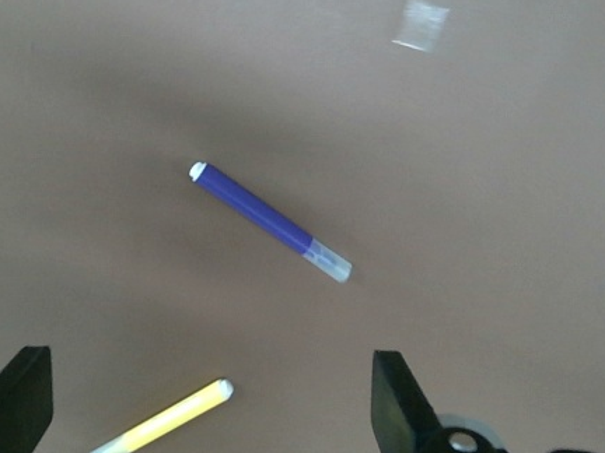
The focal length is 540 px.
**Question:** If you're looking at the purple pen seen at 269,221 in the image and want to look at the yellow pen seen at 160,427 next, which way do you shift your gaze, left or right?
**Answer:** Left

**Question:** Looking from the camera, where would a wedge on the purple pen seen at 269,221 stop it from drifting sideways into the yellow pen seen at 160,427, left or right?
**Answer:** Left

